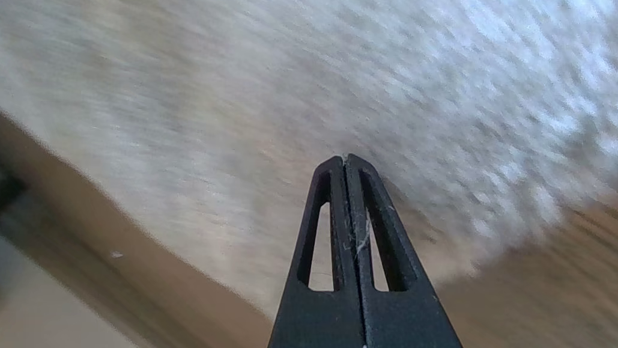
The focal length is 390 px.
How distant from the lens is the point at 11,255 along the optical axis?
2.200 feet

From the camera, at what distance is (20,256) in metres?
0.67

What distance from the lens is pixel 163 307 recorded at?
682mm

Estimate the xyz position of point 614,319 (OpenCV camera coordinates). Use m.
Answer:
(0.115, 0.055, 0.142)

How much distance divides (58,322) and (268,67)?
705mm

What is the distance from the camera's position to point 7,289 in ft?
2.09

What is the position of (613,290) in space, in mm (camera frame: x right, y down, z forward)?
(107, 41, 133)

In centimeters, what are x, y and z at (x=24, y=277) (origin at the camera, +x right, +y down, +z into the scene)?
(-48.7, 17.8, 65.9)

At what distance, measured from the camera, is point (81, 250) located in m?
0.69

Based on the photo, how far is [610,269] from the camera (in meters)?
0.13

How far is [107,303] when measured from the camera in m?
0.67

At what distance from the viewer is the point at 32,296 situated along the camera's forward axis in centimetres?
64.9

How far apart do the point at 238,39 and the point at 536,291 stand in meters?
0.15

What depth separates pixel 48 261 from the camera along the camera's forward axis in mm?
680
